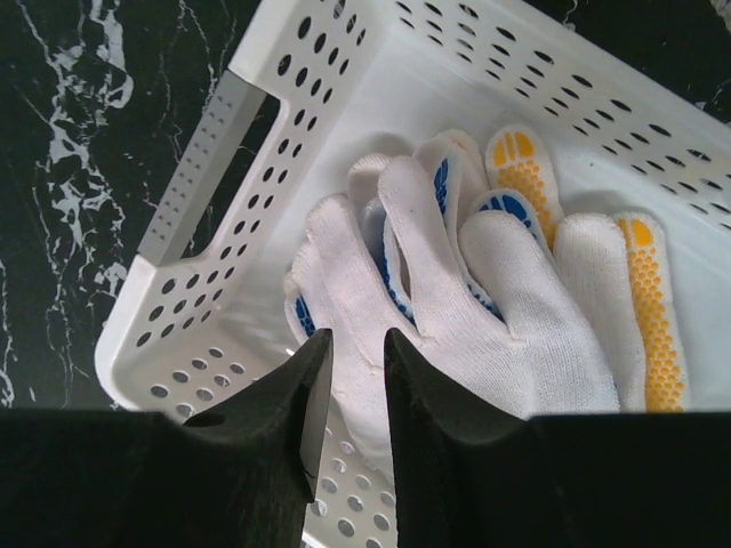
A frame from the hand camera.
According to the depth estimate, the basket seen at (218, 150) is 6 inches from the camera.
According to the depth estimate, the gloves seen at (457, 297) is 7 inches from the camera.
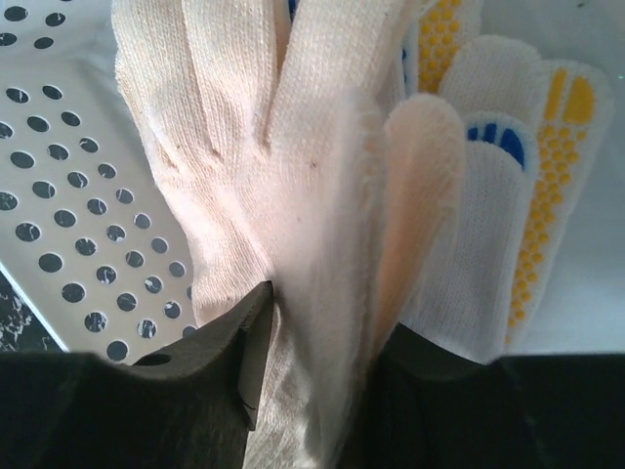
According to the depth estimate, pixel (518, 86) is 5 inches from the camera.
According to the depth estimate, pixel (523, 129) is 5 inches from the camera.
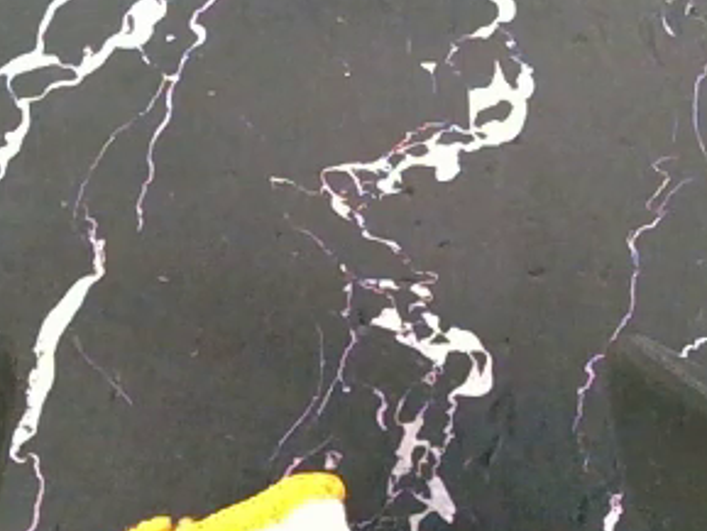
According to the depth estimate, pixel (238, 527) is 8 inches from the camera.
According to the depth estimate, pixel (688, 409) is 5 inches from the camera.
